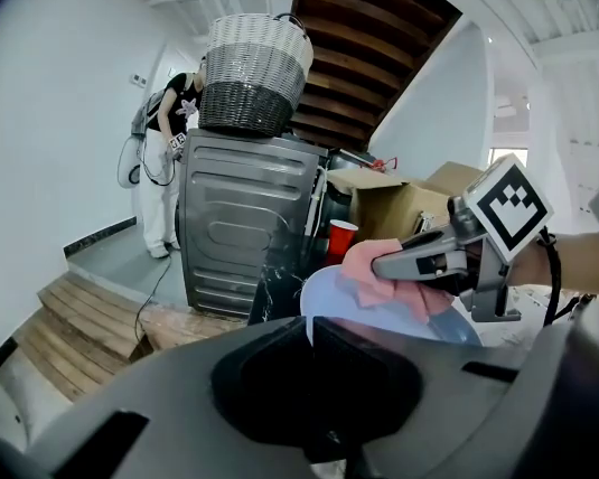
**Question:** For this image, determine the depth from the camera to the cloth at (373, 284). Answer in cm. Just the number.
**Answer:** 20.3

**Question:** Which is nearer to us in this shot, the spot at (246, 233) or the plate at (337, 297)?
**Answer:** plate at (337, 297)

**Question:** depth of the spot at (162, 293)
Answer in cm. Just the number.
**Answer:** 83.0

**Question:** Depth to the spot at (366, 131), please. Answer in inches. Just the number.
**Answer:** 76.0

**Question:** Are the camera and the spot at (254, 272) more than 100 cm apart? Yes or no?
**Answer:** no

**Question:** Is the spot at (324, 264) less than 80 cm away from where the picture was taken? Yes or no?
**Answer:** yes

